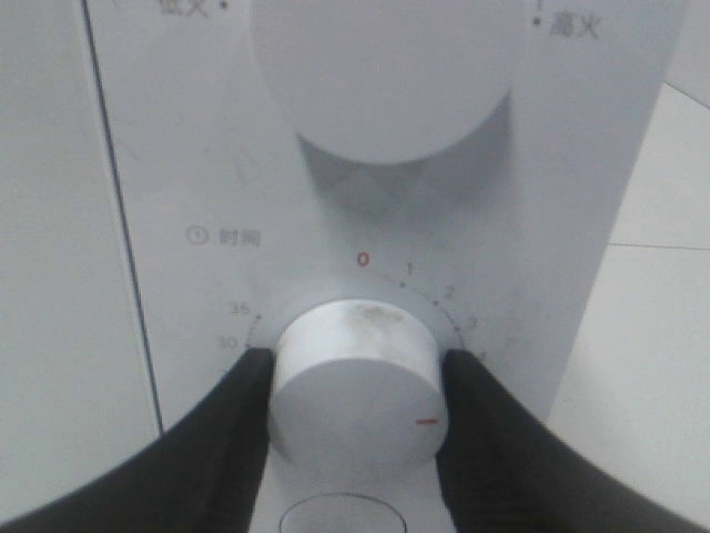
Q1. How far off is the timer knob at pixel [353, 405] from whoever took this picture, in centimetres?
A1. The camera is 10.5cm from the timer knob at pixel [353, 405].

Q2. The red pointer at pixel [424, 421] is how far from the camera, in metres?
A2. Somewhere near 0.106m.

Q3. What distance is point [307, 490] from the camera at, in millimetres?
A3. Approximately 147mm.

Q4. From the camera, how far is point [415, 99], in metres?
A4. Somewhere near 0.077m.

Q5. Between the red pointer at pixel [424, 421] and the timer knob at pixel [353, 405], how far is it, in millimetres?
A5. Roughly 14mm.

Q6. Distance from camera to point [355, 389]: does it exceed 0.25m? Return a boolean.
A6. False

